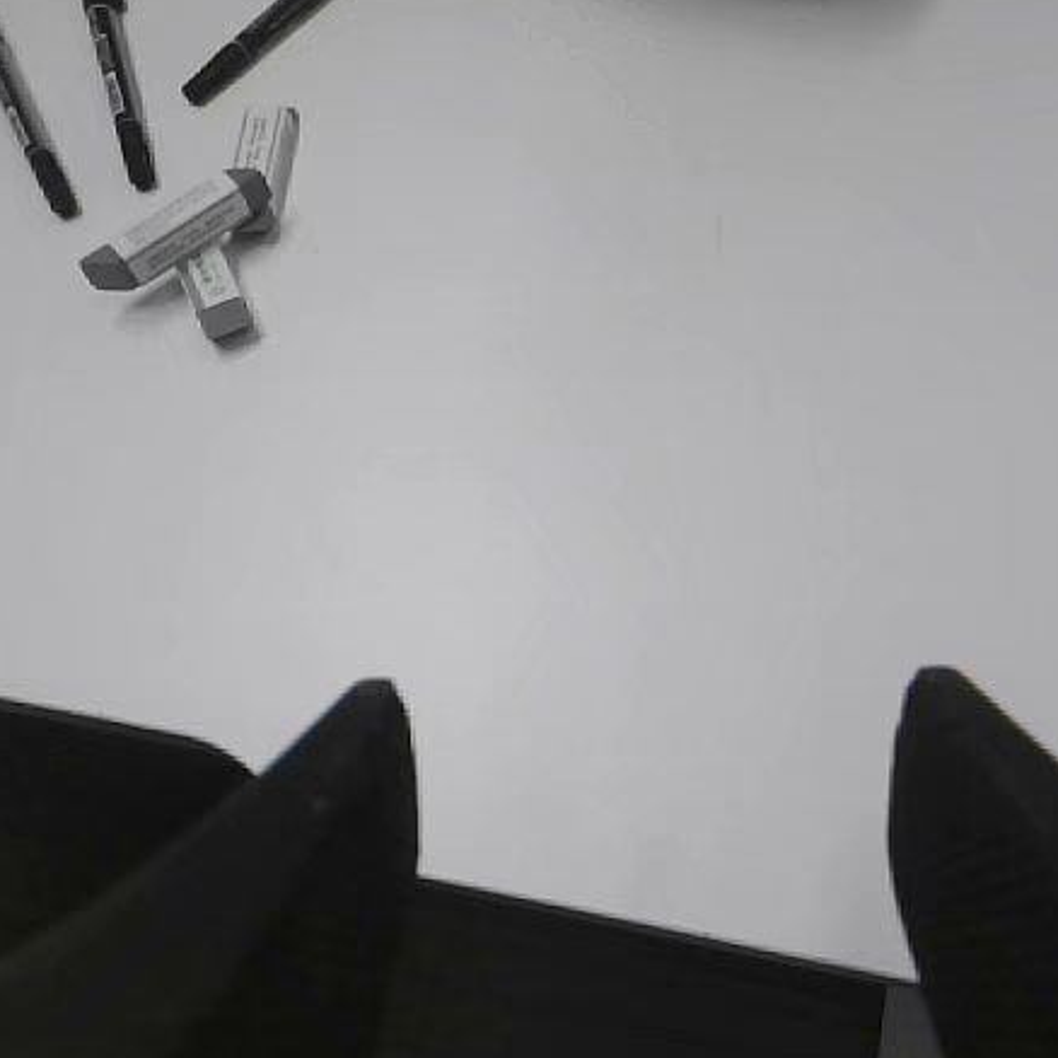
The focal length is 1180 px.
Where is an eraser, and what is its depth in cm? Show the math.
Pixel: (223, 201)
Edge pixels: (94, 285), (263, 176)
Span in pixels = √((263 − 94)² + (285 − 176)²) = 201 px
True span ≈ 6.5 cm
Distance = focal length × true span ÷ span in pixels = 1180 × 6.5 ÷ 201 = 38.2 cm
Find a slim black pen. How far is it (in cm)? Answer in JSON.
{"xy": [271, 30], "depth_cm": 46.0}
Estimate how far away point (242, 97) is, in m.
0.45
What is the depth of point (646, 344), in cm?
39.7
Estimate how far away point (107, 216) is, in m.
0.42
